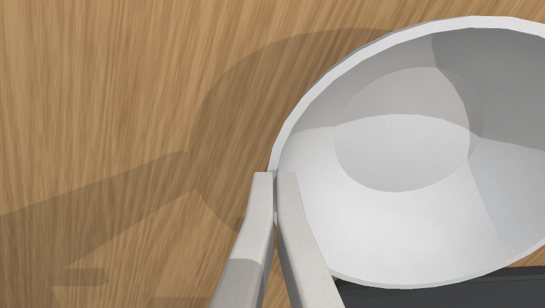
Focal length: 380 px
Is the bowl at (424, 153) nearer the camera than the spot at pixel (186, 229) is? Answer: yes
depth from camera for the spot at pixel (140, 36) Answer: Approximately 0.137 meters.
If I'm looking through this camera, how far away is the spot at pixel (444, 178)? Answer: Close to 0.167 meters.
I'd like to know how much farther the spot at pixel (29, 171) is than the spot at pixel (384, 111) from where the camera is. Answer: Approximately 0.024 meters.
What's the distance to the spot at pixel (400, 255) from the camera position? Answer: Its depth is about 0.167 meters.
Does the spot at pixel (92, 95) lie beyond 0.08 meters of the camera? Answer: yes
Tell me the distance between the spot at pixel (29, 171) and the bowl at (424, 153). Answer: Approximately 0.173 meters.
